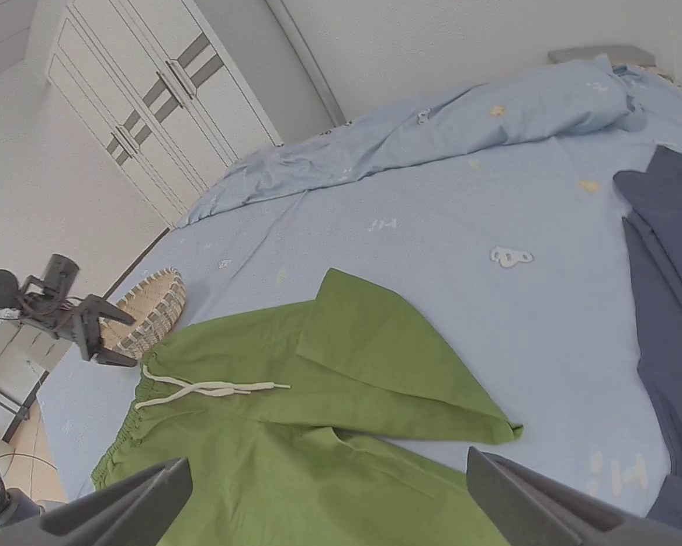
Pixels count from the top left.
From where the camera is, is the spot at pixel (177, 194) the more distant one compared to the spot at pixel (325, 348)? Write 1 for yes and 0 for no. 1
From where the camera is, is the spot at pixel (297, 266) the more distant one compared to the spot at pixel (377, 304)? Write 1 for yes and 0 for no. 1
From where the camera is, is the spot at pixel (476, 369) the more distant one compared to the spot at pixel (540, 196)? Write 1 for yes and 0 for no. 0
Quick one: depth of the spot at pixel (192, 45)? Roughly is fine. about 1.15 meters
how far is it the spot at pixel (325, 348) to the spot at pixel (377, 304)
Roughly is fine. about 0.08 meters
